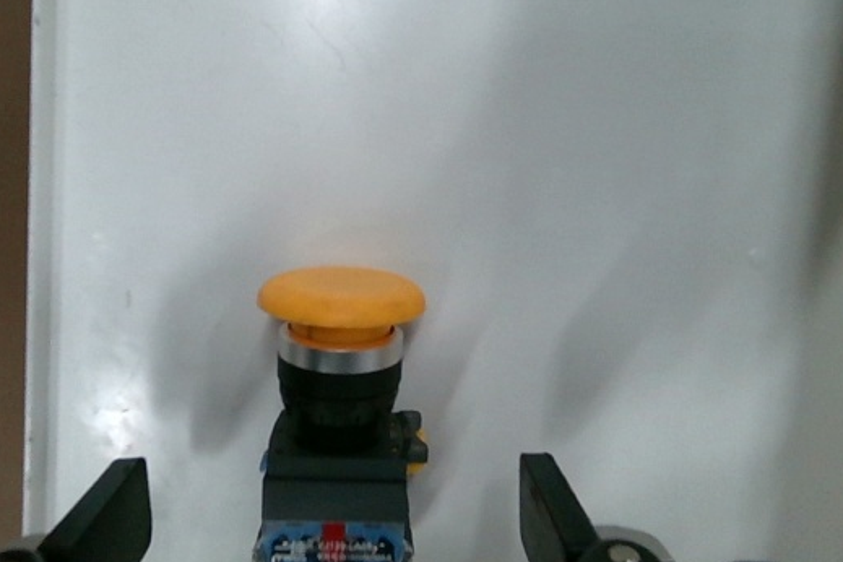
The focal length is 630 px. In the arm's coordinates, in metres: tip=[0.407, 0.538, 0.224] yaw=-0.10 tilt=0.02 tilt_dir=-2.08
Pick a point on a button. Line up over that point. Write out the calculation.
Button: pixel (335, 397)
Going straight down, the gripper lands at: (334, 465)
Offset right in the picture: about 0.002 m
Offset up in the picture: about 0.027 m
Picture right, in the arm's axes = (cos(yaw), sin(yaw)) = (cos(-0.10), sin(-0.10)) = (0.995, -0.100)
Picture up, in the arm's axes = (-sin(yaw), cos(yaw)) = (0.100, 0.995)
Move = offset right * picture right + offset up * picture up = 0.002 * (0.995, -0.100) + 0.027 * (0.100, 0.995) = (0.005, 0.027) m
Goal = tip + move = (0.407, 0.538) + (0.005, 0.027) = (0.412, 0.565) m
Distance to move = sqrt(0.005^2 + 0.027^2) = 0.027 m
Lined up before moving (within 0.02 m)? 0.027 >= 0.02, so no
